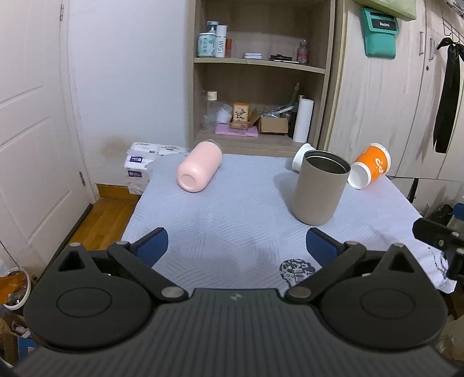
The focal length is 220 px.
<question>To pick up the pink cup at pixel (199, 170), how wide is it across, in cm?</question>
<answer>Approx. 5.9 centimetres</answer>
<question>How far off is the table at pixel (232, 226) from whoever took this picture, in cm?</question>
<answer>Approx. 31.7 centimetres</answer>
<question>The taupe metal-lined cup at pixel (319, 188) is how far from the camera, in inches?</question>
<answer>Approx. 11.3 inches</answer>
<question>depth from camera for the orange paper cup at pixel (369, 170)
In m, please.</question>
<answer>Approx. 0.398 metres</answer>
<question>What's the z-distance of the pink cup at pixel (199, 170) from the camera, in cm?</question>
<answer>Approx. 35.9 centimetres</answer>
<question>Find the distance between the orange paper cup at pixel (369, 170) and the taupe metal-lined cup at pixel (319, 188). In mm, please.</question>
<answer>Approx. 206 millimetres</answer>
